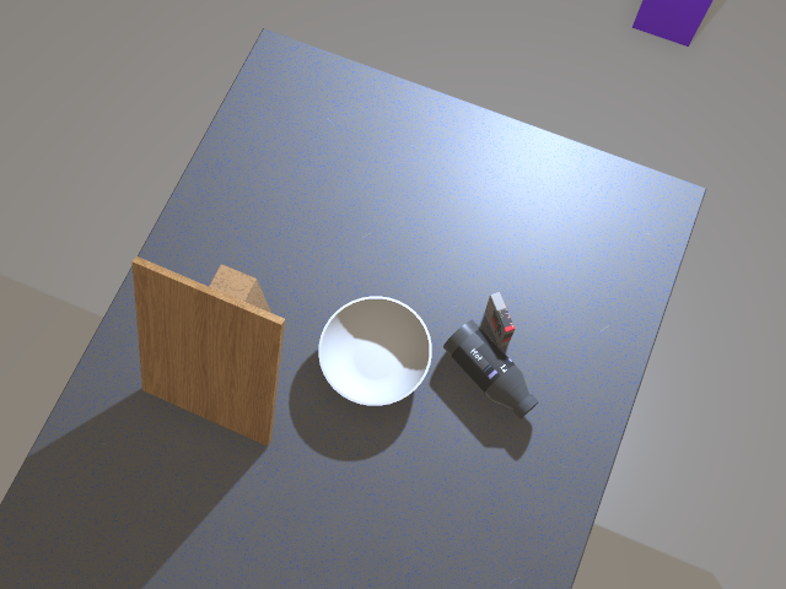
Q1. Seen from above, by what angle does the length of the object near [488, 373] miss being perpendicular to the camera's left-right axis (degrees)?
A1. 40°.

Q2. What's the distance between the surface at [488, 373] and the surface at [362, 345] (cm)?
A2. 16 centimeters.

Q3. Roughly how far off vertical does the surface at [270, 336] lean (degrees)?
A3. 25°.

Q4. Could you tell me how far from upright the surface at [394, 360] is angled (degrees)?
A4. 89°.

